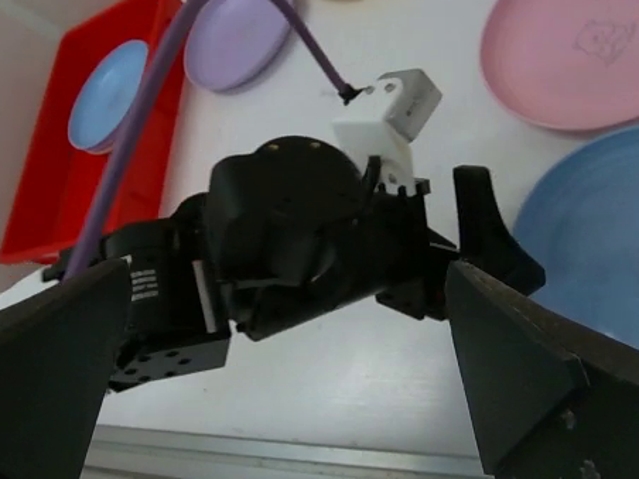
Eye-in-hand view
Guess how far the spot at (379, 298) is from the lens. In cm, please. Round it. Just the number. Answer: 37
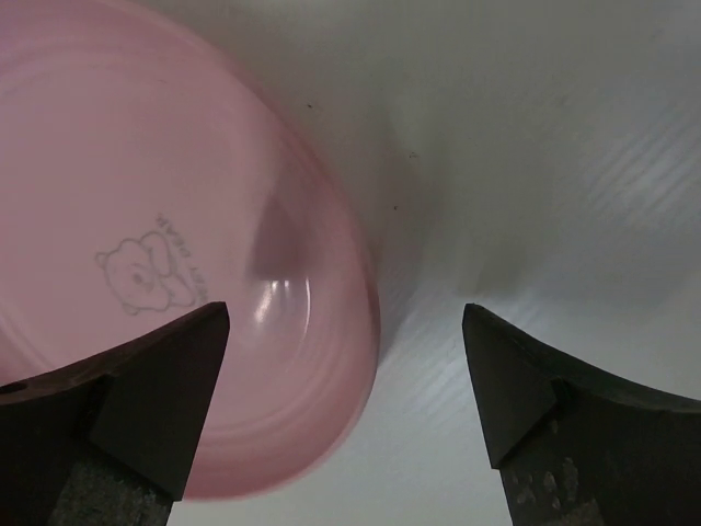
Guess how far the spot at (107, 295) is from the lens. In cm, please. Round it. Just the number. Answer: 18
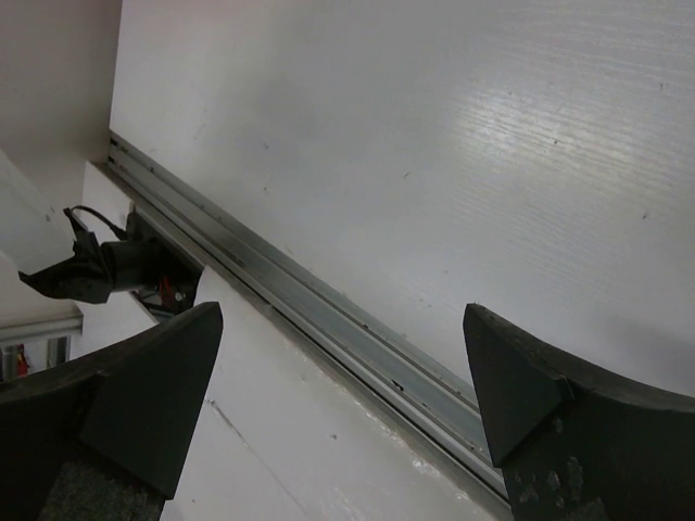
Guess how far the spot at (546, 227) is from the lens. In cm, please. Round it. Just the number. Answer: 24
